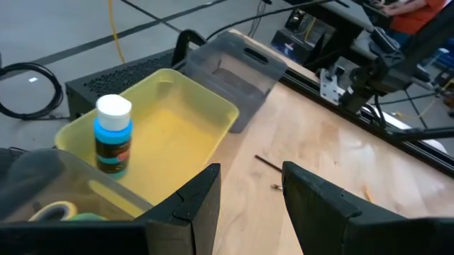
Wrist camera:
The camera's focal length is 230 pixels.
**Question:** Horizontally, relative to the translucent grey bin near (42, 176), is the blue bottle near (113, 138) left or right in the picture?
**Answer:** Right.

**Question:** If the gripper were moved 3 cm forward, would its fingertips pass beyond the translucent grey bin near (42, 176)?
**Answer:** Nope.

